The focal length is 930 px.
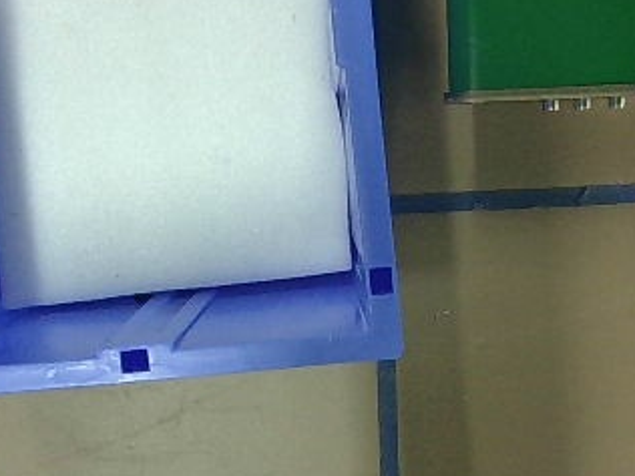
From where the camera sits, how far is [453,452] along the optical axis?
1.608 feet

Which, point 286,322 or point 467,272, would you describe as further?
point 467,272

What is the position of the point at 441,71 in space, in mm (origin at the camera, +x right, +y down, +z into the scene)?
(62, -84, 472)

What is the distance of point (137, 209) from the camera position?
446 millimetres

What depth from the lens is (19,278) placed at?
449mm

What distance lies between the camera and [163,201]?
0.446 m

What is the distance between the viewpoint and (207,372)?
346 millimetres

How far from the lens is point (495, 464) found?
0.490m

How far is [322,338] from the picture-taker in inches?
13.60

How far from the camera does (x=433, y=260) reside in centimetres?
48.1

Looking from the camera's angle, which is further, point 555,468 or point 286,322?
point 555,468

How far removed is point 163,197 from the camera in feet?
1.463

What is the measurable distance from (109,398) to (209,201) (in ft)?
0.418

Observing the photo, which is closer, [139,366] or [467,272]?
[139,366]

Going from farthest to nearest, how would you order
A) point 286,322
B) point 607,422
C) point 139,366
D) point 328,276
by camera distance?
point 607,422, point 328,276, point 286,322, point 139,366

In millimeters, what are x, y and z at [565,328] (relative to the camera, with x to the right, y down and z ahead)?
(128, 47, 483)

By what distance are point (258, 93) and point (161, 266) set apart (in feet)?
0.312

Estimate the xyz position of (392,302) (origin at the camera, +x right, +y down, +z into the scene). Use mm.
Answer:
(28, 24, 345)

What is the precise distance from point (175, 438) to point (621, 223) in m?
0.258

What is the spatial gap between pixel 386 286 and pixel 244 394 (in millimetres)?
172

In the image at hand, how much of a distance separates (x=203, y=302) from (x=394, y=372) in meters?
0.116

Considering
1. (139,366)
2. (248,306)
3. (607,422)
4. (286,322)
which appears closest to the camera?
(139,366)

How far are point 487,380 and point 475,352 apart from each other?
0.016m
